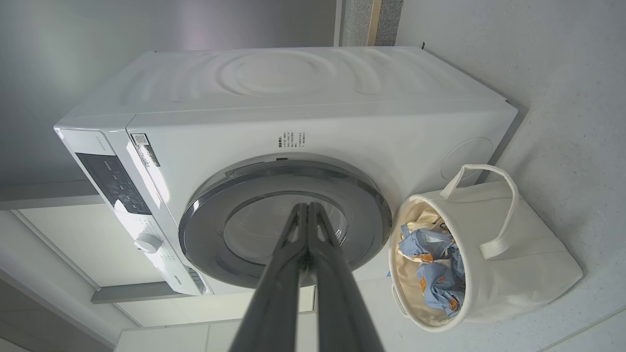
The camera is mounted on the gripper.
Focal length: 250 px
**Question:** Could you estimate how far the washing machine at (300, 95) is from the camera? Report lengths in cm.
**Answer:** 47.3 cm

**Question:** Tell me the distance from the viewpoint to the spot at (512, 209). Report lengths in cm.
**Answer:** 35.3 cm

**Question:** Who's closer to the camera, the spot at (498, 164) or the spot at (345, 138)?
**Answer:** the spot at (345, 138)

**Question:** Give me the range from the camera to the cream basket at (520, 264). Report lengths in cm.
**Answer:** 37.9 cm

**Question:** is the camera less than 80 cm away from the spot at (578, 247)
Return a boolean.
**Answer:** true

**Question:** Can you estimate how far the washing machine at (300, 95) is from the spot at (345, 138)? Report lengths in cm.
**Answer:** 12.5 cm

